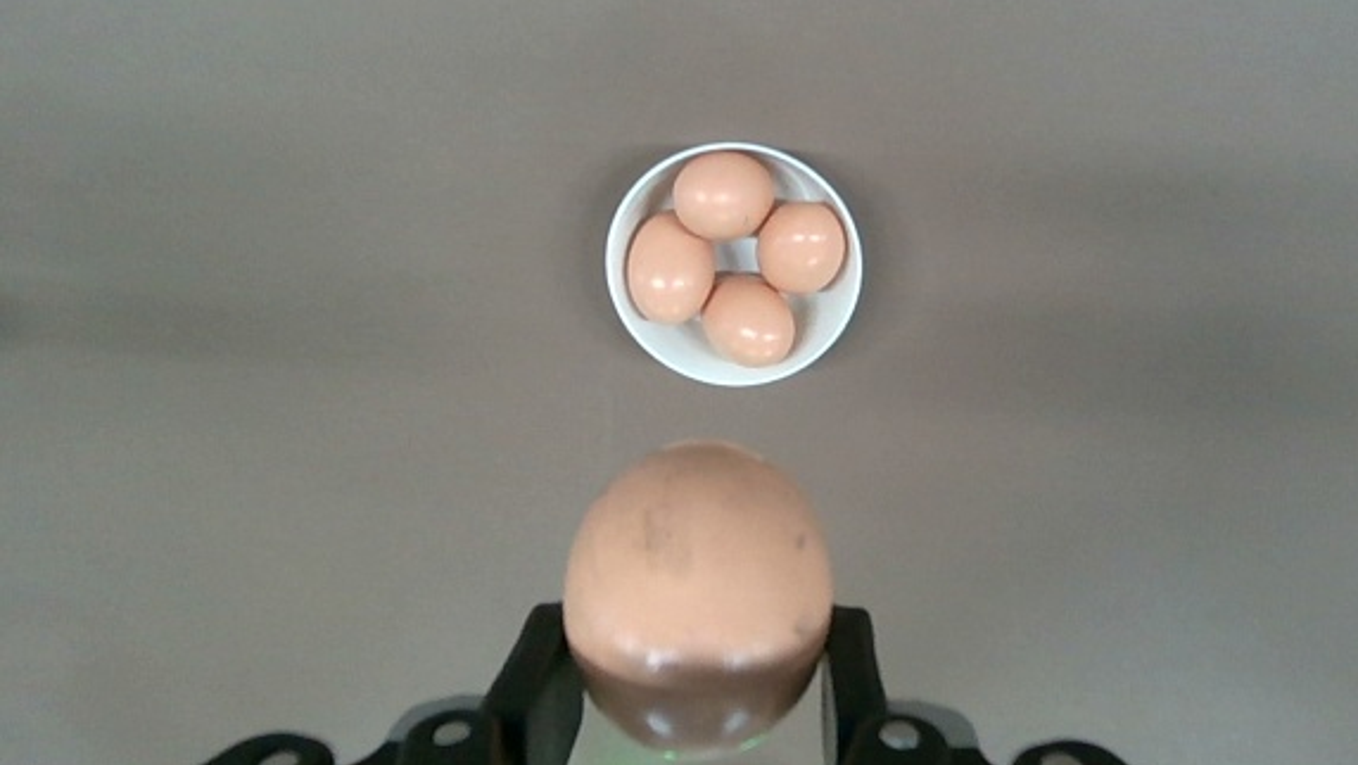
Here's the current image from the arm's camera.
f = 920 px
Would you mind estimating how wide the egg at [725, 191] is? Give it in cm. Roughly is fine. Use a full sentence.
For the egg at [725, 191], the width is 5 centimetres.
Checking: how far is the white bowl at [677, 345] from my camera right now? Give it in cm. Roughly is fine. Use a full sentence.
The white bowl at [677, 345] is at a depth of 45 centimetres.
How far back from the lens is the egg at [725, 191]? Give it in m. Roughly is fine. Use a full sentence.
From the lens, the egg at [725, 191] is about 0.41 metres away.
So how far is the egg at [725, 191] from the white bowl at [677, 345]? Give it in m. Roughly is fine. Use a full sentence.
From the egg at [725, 191] to the white bowl at [677, 345] it is 0.08 metres.
